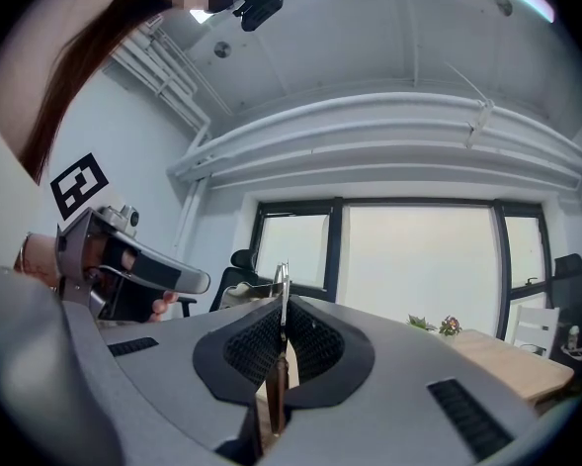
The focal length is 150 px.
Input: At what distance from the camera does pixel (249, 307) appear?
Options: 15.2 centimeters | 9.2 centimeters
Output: 9.2 centimeters
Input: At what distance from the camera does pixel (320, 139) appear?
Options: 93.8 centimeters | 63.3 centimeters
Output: 93.8 centimeters
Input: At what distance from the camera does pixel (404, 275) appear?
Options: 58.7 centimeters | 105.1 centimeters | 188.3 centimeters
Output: 105.1 centimeters
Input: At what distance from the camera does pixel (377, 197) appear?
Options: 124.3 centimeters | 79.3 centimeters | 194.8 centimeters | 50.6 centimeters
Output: 124.3 centimeters
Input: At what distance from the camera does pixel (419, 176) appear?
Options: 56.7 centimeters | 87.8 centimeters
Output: 87.8 centimeters
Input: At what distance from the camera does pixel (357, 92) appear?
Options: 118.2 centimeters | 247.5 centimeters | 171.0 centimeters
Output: 118.2 centimeters
